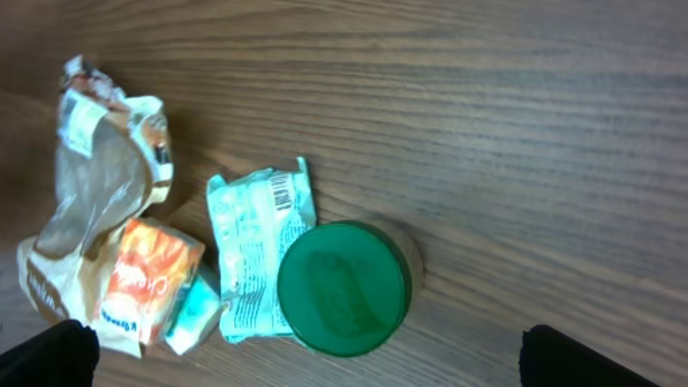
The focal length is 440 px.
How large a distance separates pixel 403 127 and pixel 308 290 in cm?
13.0

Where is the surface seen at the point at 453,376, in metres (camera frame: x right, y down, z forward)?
(0.068, 0.114, 0.279)

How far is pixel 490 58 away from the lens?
0.278m

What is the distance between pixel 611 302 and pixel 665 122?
10.5cm

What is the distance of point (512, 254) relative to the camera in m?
0.272

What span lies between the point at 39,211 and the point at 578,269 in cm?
43.0

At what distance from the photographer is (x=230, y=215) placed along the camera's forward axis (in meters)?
0.302

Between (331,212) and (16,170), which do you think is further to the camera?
(16,170)

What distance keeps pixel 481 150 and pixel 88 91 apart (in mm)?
284

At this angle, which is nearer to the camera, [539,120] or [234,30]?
[539,120]

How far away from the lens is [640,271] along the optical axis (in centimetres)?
25.4

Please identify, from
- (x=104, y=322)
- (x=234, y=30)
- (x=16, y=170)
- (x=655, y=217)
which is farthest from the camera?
(x=16, y=170)

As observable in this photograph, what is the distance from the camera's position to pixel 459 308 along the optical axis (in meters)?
0.279

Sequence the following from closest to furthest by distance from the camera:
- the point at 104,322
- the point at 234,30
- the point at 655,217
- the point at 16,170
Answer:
the point at 655,217 < the point at 104,322 < the point at 234,30 < the point at 16,170

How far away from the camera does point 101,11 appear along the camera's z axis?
1.200 ft

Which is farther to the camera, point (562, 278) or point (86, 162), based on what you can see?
point (86, 162)

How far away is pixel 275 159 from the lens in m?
0.316

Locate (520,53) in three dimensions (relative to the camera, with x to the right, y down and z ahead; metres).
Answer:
(0.108, -0.086, 0.274)

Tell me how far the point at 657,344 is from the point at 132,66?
16.19 inches

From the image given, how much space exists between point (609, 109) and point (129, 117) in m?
0.306

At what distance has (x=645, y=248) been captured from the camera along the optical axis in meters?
0.253

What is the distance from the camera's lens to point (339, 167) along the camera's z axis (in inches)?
11.92

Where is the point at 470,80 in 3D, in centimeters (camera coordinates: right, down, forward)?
(8.0, -7.2, 28.1)
